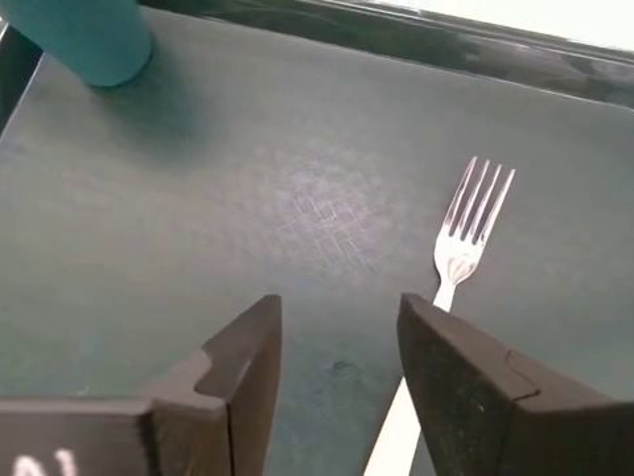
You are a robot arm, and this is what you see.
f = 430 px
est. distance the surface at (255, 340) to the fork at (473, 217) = 19 centimetres
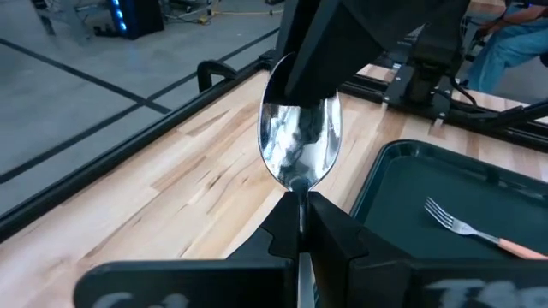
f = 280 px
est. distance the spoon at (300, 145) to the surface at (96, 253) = 33 centimetres
